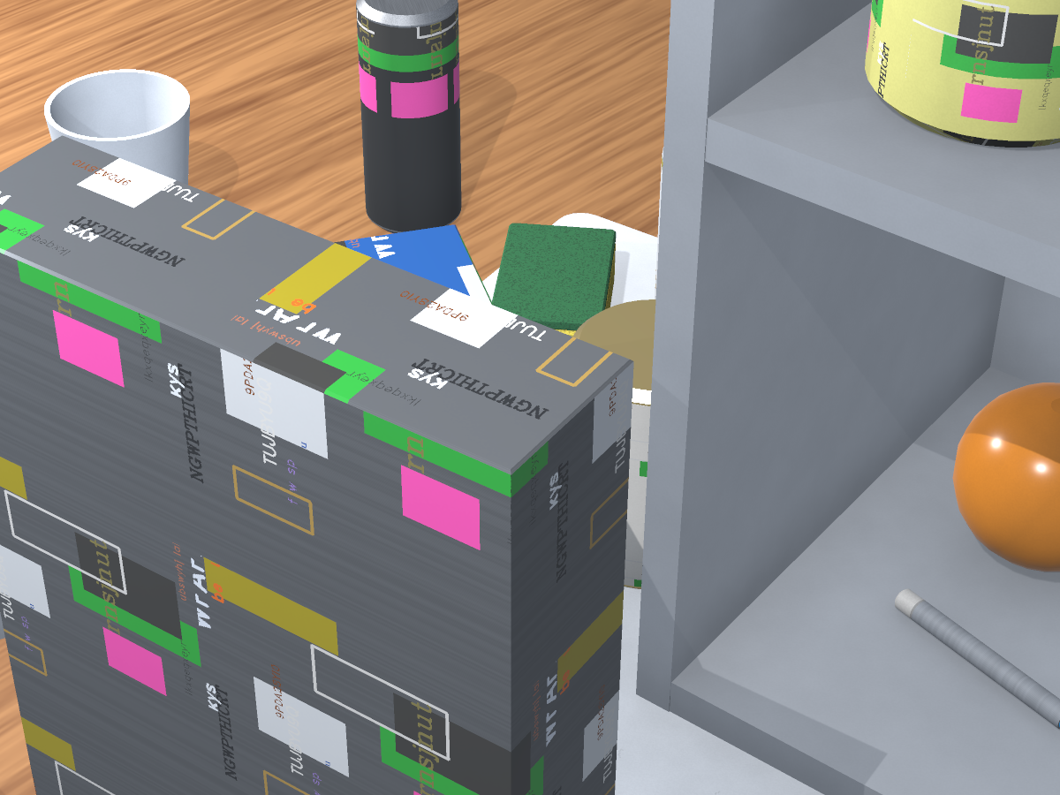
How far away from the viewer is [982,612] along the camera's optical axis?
90.8 cm

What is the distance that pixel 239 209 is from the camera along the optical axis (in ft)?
1.983

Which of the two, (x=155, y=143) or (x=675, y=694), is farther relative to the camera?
(x=155, y=143)

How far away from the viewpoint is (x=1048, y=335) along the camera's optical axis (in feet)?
3.335

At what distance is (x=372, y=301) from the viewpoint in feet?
1.866

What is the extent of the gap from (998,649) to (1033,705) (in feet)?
0.127

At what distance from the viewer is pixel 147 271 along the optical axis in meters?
0.579

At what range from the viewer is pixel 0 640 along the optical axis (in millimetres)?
917

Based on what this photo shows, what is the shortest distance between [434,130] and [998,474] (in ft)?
1.264

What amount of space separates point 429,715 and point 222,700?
0.087m

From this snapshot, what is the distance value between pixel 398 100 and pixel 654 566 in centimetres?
37.1

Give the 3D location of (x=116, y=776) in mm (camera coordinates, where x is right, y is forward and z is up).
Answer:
(-137, 705, -125)

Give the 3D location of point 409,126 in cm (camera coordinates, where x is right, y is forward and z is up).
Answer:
(-6.4, 112.5, 14.3)

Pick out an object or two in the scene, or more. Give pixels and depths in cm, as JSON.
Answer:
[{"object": "can", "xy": [410, 112], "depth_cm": 112.0}]

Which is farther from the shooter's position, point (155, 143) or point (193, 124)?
point (193, 124)

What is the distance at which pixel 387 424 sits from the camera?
53.0 cm

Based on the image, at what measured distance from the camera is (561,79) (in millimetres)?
1312

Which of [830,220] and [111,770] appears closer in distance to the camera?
[111,770]
